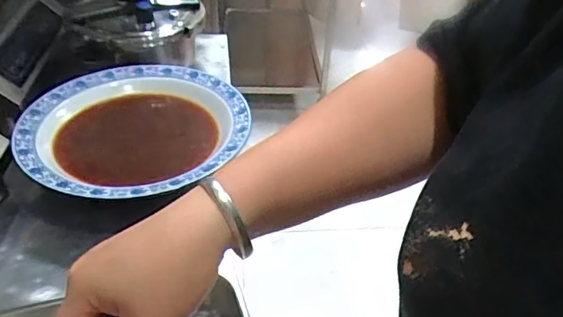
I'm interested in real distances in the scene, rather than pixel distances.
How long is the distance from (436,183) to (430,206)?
1.4 centimetres

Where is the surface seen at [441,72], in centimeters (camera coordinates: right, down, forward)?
(10.7, -5.8, 32.8)

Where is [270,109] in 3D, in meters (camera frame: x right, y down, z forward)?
(-0.049, -0.237, 2.417)

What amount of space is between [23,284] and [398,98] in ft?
1.910

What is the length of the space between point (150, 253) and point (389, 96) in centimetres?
18.4

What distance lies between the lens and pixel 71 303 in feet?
0.958

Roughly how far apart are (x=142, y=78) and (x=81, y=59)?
185 millimetres

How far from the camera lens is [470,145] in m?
0.252

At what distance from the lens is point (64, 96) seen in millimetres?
881

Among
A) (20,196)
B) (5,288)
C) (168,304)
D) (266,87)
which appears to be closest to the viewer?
(168,304)

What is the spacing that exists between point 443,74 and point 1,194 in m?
0.689

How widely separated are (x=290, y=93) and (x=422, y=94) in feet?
6.916

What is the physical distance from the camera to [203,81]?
3.038 ft

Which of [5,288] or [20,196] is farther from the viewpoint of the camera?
[20,196]

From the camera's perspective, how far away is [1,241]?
71.9 cm

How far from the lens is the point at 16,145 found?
29.71 inches

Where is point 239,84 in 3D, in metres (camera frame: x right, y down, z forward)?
(-0.188, -0.338, 2.301)

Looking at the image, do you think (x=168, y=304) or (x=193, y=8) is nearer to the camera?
(x=168, y=304)

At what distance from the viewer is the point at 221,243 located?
0.296 metres

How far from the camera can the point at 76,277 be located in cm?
29.2

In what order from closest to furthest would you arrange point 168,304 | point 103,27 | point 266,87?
point 168,304 < point 103,27 < point 266,87

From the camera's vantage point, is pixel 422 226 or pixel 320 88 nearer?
pixel 422 226

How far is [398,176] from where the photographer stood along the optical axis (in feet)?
1.156
